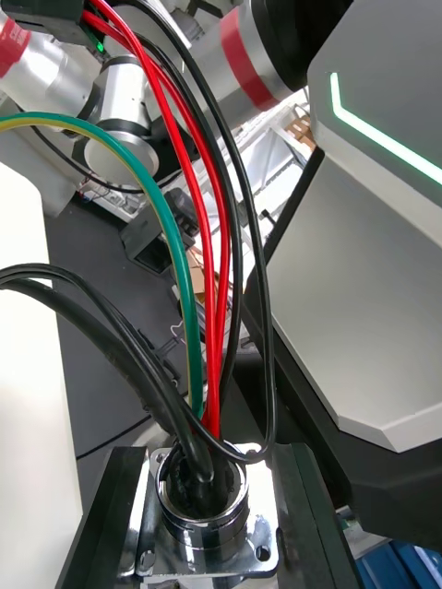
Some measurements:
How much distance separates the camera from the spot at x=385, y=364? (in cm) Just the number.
15.4
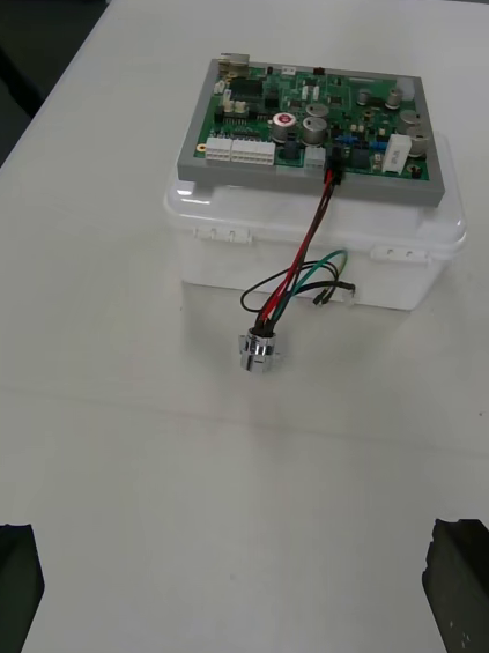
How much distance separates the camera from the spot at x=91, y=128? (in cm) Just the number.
61.5
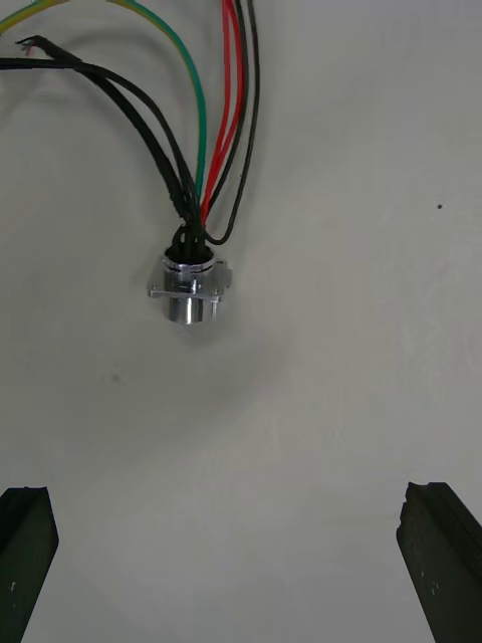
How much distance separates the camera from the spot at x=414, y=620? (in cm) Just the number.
20.9
